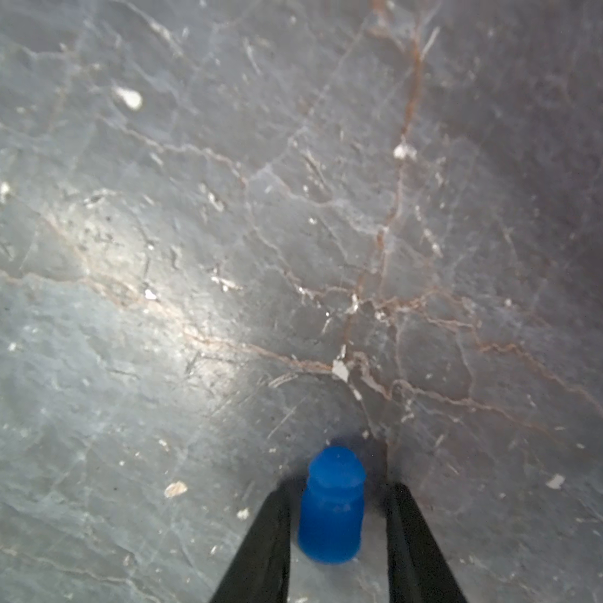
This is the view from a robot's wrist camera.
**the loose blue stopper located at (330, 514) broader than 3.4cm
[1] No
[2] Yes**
1

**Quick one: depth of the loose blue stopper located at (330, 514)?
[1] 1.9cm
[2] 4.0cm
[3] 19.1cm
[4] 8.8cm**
4

